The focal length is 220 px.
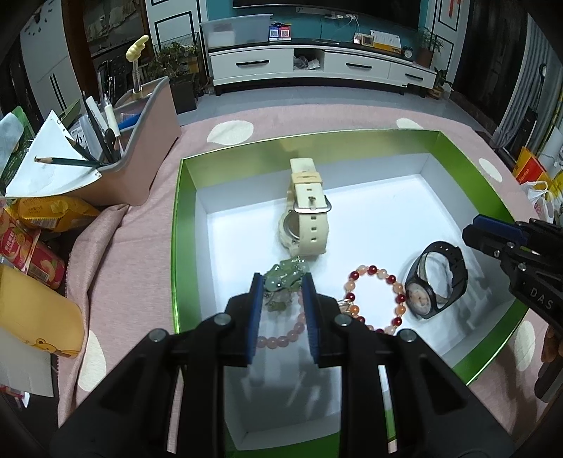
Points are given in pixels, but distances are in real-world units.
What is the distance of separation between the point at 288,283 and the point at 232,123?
0.284 metres

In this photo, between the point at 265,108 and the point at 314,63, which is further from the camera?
the point at 314,63

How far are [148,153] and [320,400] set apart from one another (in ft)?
1.006

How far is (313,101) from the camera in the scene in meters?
1.313

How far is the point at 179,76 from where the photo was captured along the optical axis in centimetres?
124.0

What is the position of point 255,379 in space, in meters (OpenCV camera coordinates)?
(-0.019, 0.111, 0.124)

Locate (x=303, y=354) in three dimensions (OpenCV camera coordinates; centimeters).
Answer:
(1.6, 9.4, 13.5)

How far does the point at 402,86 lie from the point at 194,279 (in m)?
2.184

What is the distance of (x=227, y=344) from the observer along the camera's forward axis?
7.0 cm

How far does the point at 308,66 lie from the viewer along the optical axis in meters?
1.350

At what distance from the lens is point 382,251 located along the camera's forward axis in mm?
182

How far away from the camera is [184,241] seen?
124mm

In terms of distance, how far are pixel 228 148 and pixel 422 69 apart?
2.215m

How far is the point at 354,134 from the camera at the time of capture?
0.171 m

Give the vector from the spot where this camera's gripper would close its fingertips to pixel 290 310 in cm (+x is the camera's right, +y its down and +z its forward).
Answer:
(0.7, 3.1, 2.3)

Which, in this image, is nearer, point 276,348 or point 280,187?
point 276,348

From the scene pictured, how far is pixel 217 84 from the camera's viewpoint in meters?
1.325

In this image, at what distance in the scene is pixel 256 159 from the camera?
17.0 cm

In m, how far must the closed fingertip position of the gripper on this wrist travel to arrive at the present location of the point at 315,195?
0.060

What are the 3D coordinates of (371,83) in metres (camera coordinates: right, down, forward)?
(0.781, -1.215, 1.474)

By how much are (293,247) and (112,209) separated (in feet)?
0.693

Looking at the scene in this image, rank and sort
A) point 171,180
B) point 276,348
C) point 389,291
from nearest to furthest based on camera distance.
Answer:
point 276,348 → point 389,291 → point 171,180

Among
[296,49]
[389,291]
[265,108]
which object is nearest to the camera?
[389,291]

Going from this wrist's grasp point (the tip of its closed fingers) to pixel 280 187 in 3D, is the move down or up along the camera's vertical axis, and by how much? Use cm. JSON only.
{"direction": "up", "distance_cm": 6.9}

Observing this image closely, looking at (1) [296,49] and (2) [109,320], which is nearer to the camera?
(2) [109,320]

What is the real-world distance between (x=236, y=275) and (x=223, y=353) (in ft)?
0.353

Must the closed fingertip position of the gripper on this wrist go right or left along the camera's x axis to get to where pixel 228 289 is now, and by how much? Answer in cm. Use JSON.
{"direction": "left", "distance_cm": 4.2}
